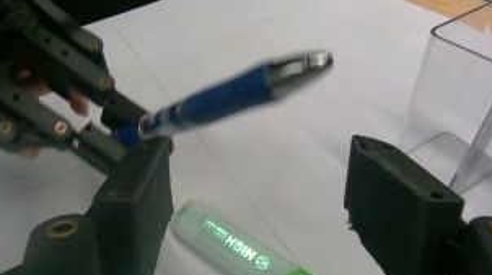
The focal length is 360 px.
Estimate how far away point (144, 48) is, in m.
0.40
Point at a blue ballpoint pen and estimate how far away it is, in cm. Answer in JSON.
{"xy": [272, 80], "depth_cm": 9.4}
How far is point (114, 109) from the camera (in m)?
0.17
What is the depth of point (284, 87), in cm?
9.3
